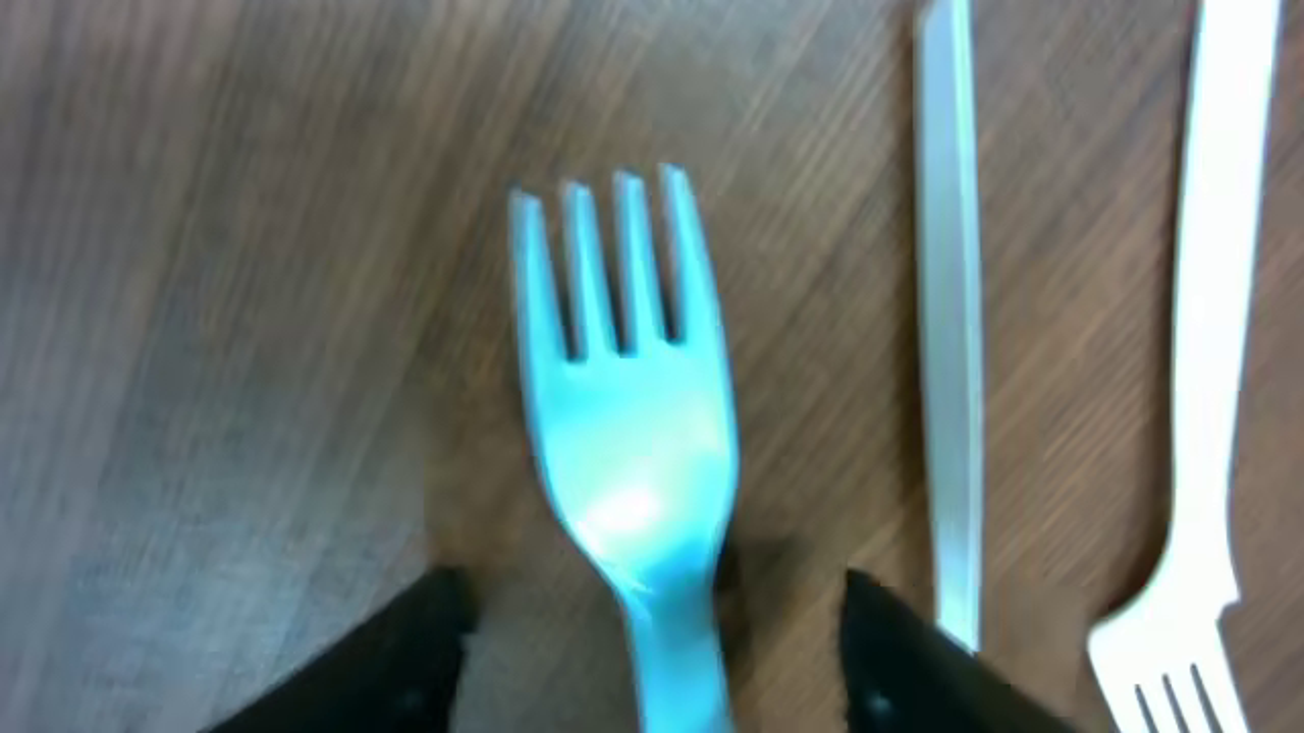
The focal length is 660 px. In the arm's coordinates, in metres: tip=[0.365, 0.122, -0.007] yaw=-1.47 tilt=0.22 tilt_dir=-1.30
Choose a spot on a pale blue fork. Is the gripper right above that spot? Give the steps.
Pale blue fork: pixel (620, 440)
Where the gripper would land: (648, 602)
Error right in the picture ≈ -0.004 m
Error up in the picture ≈ 0.027 m
Picture right, in the arm's axes = (cos(yaw), sin(yaw)) = (cos(-1.47), sin(-1.47)) = (0.101, -0.995)
Picture up, in the arm's axes = (-sin(yaw), cos(yaw)) = (0.995, 0.101)
Move = error right · picture right + error up · picture up = -0.004 · (0.101, -0.995) + 0.027 · (0.995, 0.101) = (0.026, 0.007) m
New position = tip + move = (0.365, 0.122) + (0.026, 0.007) = (0.391, 0.129) m
Distance to move = √(0.026² + 0.007²) = 0.027 m
Lined up (within 0.02 m)? 0.027 ≥ 0.02, so no
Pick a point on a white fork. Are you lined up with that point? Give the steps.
White fork: pixel (1203, 408)
Where the gripper would land: (648, 602)
Error right in the picture ≈ 0.097 m
Error up in the picture ≈ 0.019 m
Picture right, in the arm's axes = (cos(yaw), sin(yaw)) = (cos(-1.47), sin(-1.47)) = (0.101, -0.995)
Picture up, in the arm's axes = (-sin(yaw), cos(yaw)) = (0.995, 0.101)
Move = error right · picture right + error up · picture up = 0.097 · (0.101, -0.995) + 0.019 · (0.995, 0.101) = (0.029, -0.095) m
New position = tip + move = (0.365, 0.122) + (0.029, -0.095) = (0.394, 0.027) m
Distance to move = √(0.029² + (-0.095)²) = 0.099 m
Lined up (within 0.02 m)? 0.099 ≥ 0.02, so no
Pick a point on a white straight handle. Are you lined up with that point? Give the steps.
White straight handle: pixel (948, 306)
Where the gripper would land: (648, 602)
Error right in the picture ≈ 0.044 m
Error up in the picture ≈ 0.040 m
Picture right, in the arm's axes = (cos(yaw), sin(yaw)) = (cos(-1.47), sin(-1.47)) = (0.101, -0.995)
Picture up, in the arm's axes = (-sin(yaw), cos(yaw)) = (0.995, 0.101)
Move = error right · picture right + error up · picture up = 0.044 · (0.101, -0.995) + 0.040 · (0.995, 0.101) = (0.044, -0.040) m
New position = tip + move = (0.365, 0.122) + (0.044, -0.040) = (0.409, 0.082) m
Distance to move = √(0.044² + (-0.040)²) = 0.059 m
Lined up (within 0.02 m)? 0.059 ≥ 0.02, so no
